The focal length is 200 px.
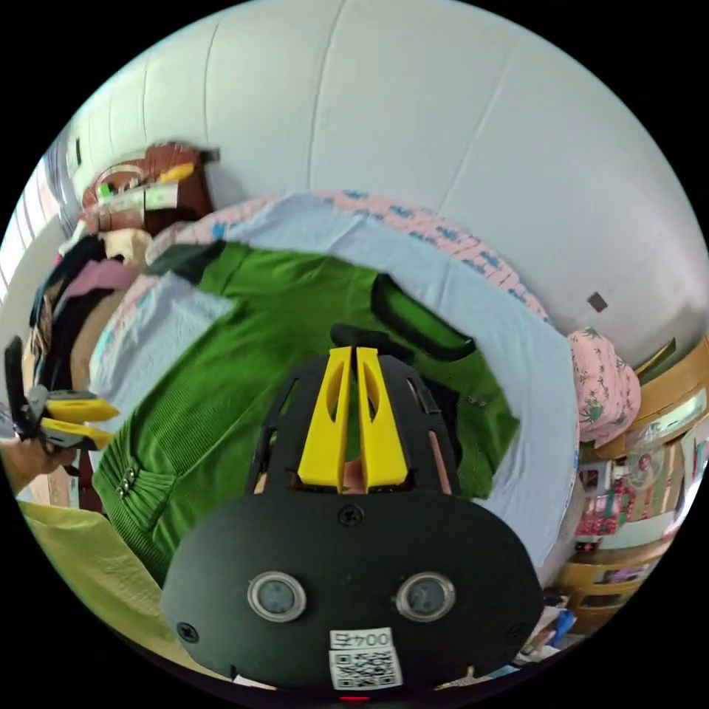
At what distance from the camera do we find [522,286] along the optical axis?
0.578 m

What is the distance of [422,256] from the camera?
490mm

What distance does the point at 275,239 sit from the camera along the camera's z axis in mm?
421

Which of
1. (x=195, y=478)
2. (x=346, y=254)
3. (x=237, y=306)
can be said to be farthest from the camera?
(x=346, y=254)

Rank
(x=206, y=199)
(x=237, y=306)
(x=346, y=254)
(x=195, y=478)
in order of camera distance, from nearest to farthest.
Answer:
(x=195, y=478) → (x=237, y=306) → (x=346, y=254) → (x=206, y=199)

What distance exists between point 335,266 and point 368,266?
7.1 centimetres

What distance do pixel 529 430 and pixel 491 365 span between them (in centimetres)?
17.1

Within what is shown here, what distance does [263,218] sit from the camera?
437mm

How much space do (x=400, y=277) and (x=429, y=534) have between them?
46.4 cm

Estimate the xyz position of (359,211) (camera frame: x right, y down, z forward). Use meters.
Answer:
(0.016, -0.459, 0.553)

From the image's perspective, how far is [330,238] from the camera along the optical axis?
453mm

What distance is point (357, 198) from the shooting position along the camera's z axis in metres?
0.605

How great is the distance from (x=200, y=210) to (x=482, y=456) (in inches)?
58.28

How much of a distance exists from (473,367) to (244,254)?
533 mm

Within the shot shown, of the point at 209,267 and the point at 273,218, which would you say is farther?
the point at 273,218

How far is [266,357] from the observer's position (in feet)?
0.960

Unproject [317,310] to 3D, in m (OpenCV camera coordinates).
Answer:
(-0.065, -0.081, 0.348)

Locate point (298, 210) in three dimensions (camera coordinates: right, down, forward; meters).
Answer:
(-0.158, -0.414, 0.482)

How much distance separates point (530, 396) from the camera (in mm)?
365

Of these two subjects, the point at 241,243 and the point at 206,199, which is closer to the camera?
the point at 241,243

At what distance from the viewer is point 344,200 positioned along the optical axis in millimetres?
581

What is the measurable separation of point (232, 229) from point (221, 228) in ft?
0.174

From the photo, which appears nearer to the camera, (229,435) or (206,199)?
(229,435)
